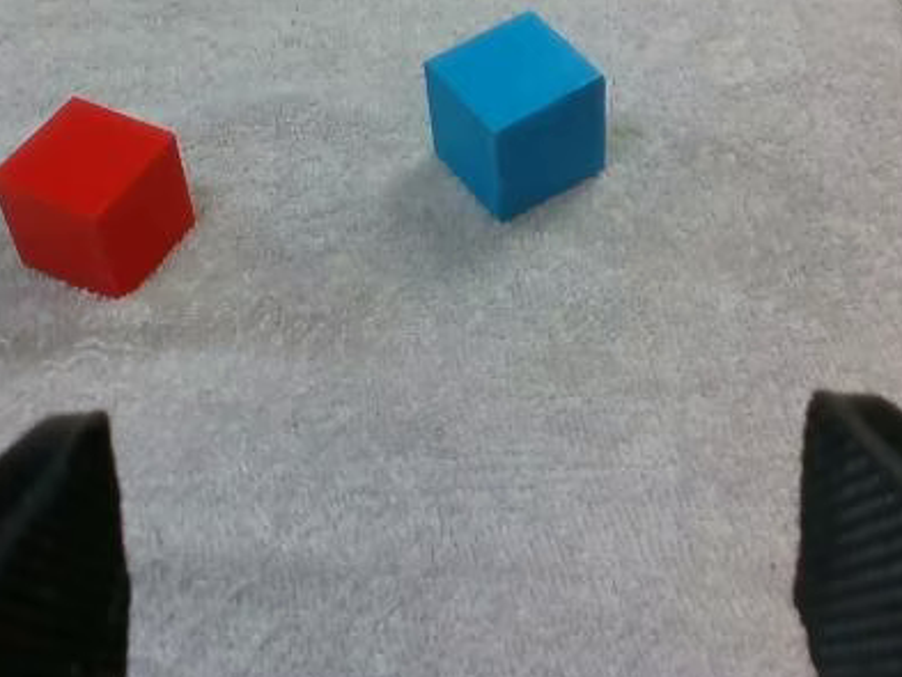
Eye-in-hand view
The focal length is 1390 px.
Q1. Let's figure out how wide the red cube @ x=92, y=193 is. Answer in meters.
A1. approx. 0.06 m

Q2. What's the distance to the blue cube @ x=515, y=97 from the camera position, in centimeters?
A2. approx. 40 cm

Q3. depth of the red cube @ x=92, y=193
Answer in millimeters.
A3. approx. 393 mm

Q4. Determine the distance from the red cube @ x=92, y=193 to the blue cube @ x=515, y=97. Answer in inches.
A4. approx. 5 in

